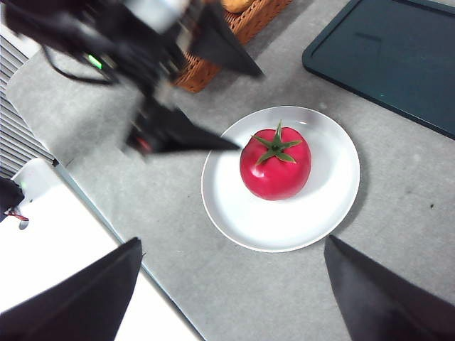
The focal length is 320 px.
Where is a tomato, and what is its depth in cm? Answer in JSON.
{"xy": [275, 163], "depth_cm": 32.6}
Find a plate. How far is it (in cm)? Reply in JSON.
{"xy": [313, 221], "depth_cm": 34.9}
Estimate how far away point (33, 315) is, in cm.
7.2
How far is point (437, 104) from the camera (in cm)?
35.7
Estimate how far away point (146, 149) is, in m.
0.25
